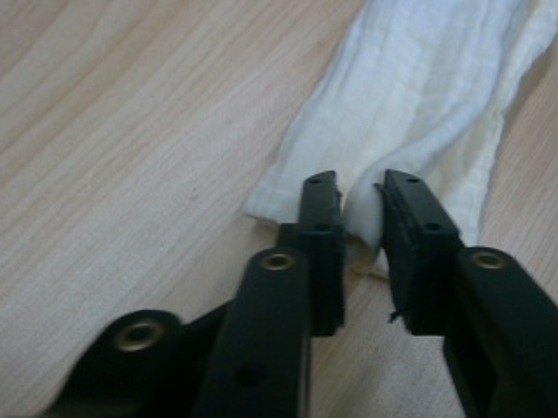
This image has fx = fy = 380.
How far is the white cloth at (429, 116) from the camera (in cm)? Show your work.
Real size ≈ 7.0 cm
Opposite edges: (323, 76), (497, 142)
Apparent size = √((497 - 323)² + (142 - 76)²) = 186 px
Distance from the camera = focal length · real size / apparent size = 380 · 7.0 / 186 = 14.3 cm
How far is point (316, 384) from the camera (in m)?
0.113
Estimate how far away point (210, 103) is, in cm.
14.5
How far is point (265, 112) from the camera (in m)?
0.146
